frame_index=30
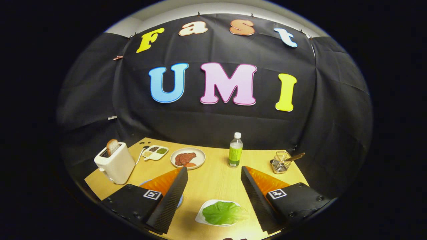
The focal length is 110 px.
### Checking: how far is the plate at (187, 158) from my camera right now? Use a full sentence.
The picture puts the plate at (187, 158) at a depth of 56.0 centimetres.

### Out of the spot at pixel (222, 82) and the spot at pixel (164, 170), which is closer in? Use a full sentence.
Between the spot at pixel (222, 82) and the spot at pixel (164, 170), the lens is nearest to the spot at pixel (164, 170).

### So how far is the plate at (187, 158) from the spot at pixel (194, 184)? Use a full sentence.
The distance separating the plate at (187, 158) and the spot at pixel (194, 184) is roughly 19.2 centimetres.

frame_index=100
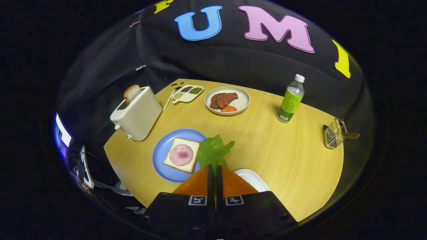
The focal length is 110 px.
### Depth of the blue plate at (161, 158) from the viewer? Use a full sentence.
The blue plate at (161, 158) sits 30.7 centimetres from the camera.

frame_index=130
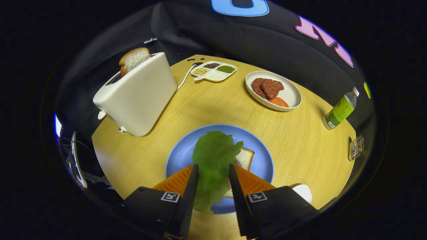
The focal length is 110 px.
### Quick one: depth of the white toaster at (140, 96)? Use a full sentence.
The white toaster at (140, 96) lies at roughly 18.3 centimetres from the camera.

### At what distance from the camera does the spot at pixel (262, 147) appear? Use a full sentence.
The picture puts the spot at pixel (262, 147) at a depth of 18.7 centimetres.

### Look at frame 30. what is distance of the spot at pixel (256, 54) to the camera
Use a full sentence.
The camera sees the spot at pixel (256, 54) at a depth of 52.7 centimetres.

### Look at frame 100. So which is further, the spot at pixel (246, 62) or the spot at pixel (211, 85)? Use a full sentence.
When the spot at pixel (246, 62) and the spot at pixel (211, 85) are compared by camera distance, the farther is the spot at pixel (211, 85).

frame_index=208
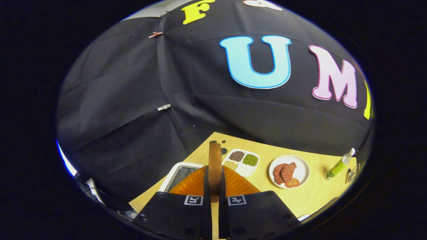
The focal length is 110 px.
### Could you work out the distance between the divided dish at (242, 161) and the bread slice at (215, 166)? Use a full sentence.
Taking depth into account, the divided dish at (242, 161) and the bread slice at (215, 166) are 39.3 centimetres apart.

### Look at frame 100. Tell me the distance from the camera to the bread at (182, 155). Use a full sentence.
The depth of the bread at (182, 155) is 29.8 centimetres.

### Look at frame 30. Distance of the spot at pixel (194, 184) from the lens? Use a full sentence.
Measured from the camera, the spot at pixel (194, 184) is 40.0 centimetres away.

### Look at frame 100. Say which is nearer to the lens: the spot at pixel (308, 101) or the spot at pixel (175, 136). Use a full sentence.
Comparing how far the spot at pixel (308, 101) and the spot at pixel (175, 136) are from the camera, the nearer is the spot at pixel (175, 136).

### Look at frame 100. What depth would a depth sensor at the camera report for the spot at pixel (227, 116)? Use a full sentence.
From the lens, the spot at pixel (227, 116) is about 42.9 centimetres away.

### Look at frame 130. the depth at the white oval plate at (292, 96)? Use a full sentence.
The white oval plate at (292, 96) sits 30.0 centimetres from the camera.

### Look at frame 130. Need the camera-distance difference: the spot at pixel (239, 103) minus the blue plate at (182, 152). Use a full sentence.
From the camera, the spot at pixel (239, 103) is more distant than the blue plate at (182, 152) by 9.4 centimetres.

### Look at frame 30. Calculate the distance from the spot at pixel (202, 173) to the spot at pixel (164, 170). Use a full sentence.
The spot at pixel (164, 170) lies at a distance from the spot at pixel (202, 173) of about 19.3 centimetres.

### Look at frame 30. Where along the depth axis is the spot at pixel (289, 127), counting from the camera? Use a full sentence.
Relative to the camera, the spot at pixel (289, 127) sits at a depth of 67.8 centimetres.

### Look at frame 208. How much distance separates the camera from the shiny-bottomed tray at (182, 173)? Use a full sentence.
From where the picture was taken, the shiny-bottomed tray at (182, 173) is about 29.2 centimetres away.

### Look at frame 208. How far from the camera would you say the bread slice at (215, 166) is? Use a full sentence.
The estimated depth of the bread slice at (215, 166) from the camera is 11.3 centimetres.

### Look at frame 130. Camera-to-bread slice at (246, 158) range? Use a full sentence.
The camera depth at the bread slice at (246, 158) is 18.2 centimetres.

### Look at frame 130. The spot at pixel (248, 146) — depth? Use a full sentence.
The spot at pixel (248, 146) sits 20.7 centimetres from the camera.

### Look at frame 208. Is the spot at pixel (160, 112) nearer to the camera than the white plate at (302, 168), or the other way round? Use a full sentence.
When the white plate at (302, 168) and the spot at pixel (160, 112) are compared by distance to the camera, the closer is the white plate at (302, 168).

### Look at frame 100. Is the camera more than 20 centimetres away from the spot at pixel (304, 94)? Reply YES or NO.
YES

